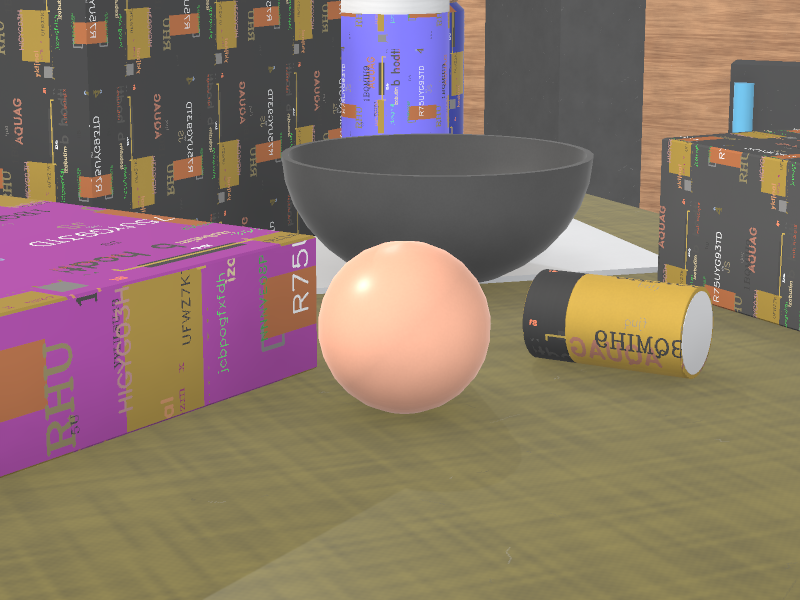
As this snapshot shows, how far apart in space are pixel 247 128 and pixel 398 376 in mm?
292

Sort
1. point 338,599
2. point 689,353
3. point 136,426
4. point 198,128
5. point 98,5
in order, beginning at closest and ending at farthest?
point 338,599 → point 136,426 → point 689,353 → point 98,5 → point 198,128

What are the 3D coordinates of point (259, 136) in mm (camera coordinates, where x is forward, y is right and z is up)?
(836, -66, 77)

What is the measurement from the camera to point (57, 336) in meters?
0.534

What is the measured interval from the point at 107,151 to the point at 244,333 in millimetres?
167

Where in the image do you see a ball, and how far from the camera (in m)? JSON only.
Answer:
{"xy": [404, 327], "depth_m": 0.559}

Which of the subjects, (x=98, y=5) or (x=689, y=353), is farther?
(x=98, y=5)

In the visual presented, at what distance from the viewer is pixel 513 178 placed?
0.732 m

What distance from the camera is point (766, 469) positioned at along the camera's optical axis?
20.95 inches

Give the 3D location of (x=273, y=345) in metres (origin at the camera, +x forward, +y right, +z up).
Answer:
(0.623, -0.044, -0.016)

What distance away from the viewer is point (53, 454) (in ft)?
1.769

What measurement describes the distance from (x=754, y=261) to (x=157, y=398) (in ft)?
0.884

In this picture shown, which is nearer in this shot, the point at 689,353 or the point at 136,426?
the point at 136,426

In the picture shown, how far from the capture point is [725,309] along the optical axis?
741mm

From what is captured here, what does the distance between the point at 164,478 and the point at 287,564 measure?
80mm

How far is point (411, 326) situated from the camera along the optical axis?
1.834 feet

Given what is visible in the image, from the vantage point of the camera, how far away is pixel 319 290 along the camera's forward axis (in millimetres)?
769

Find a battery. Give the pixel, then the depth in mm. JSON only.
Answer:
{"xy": [619, 322], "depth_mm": 628}

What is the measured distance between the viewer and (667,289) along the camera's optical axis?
0.627 metres
